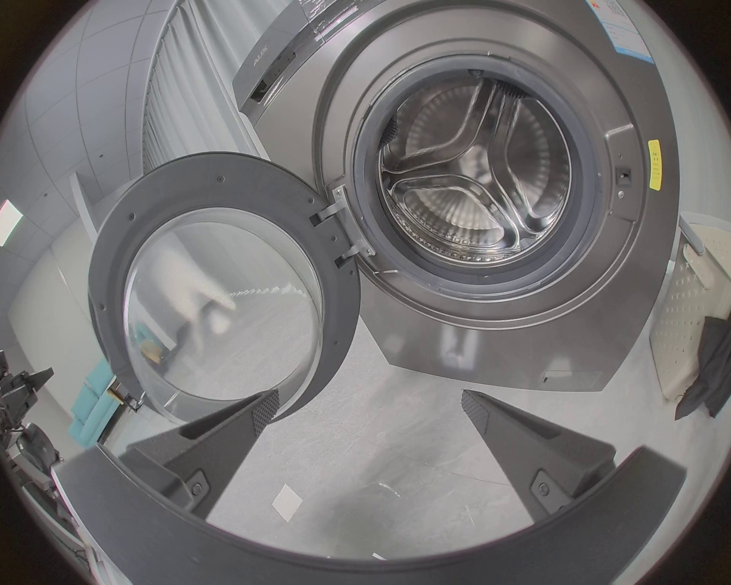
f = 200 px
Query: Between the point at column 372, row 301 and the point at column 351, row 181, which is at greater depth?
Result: The point at column 372, row 301
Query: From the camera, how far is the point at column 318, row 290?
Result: Around 0.316 m
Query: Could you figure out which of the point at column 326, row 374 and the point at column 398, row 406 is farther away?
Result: The point at column 398, row 406
